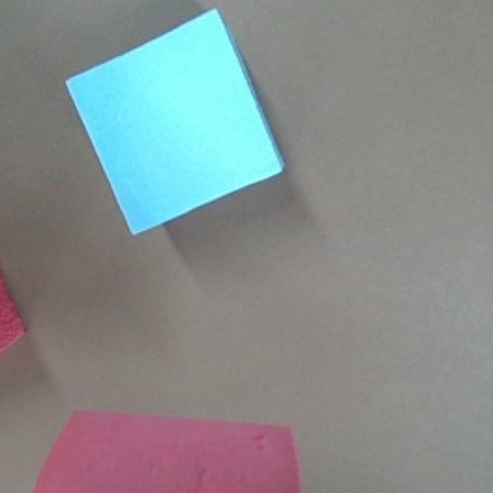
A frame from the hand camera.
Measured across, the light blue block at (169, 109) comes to 5.9 cm.
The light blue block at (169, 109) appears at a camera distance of 25.4 cm.
